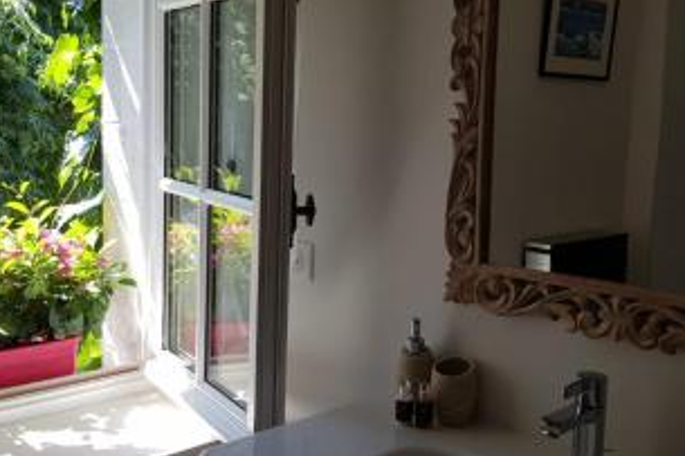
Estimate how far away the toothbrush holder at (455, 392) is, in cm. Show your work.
Endpoints: (455, 356), (455, 427)
Actual size: about 12.1 cm
Size in pixels = 427 - 356 = 71 px
Focal length: about 830 px
Distance from the camera = focal length * actual size / size in pixels = 830 * 12.1 / 71 = 141.5 cm
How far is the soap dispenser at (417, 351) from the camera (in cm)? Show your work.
Endpoints: (417, 317), (403, 386)
Actual size: about 12.4 cm
Size in pixels = sqrt((417 - 403)^2 + (386 - 317)^2) = 70 px
Distance from the camera = focal length * actual size / size in pixels = 830 * 12.4 / 70 = 147.0 cm
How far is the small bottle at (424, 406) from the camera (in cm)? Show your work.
Endpoints: (425, 383), (422, 428)
Actual size: about 7.5 cm
Size in pixels = sqrt((425 - 422)^2 + (428 - 383)^2) = 45 px
Distance from the camera = focal length * actual size / size in pixels = 830 * 7.5 / 45 = 138.3 cm
